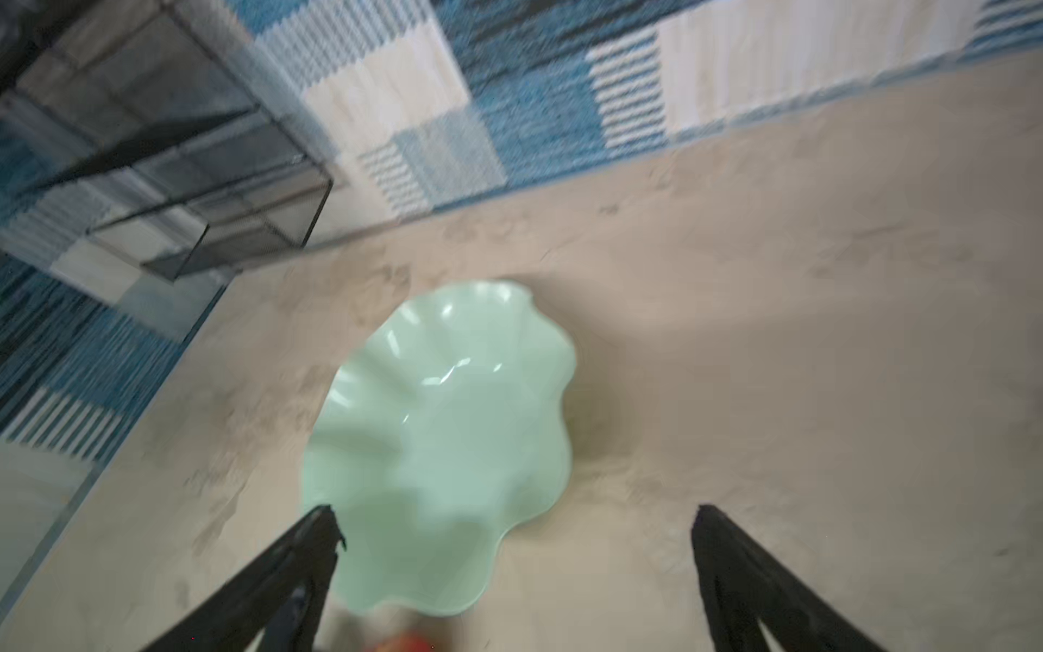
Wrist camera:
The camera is 272 mm above the table.
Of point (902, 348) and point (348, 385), point (902, 348) is lower.
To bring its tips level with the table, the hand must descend 175 mm.
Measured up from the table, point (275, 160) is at 134 mm.
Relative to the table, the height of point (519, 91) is 93 mm.
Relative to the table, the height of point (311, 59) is 206 mm.
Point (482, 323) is 41 mm above the table.
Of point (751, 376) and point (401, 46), point (751, 376) is lower.
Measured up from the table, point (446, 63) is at 147 mm.
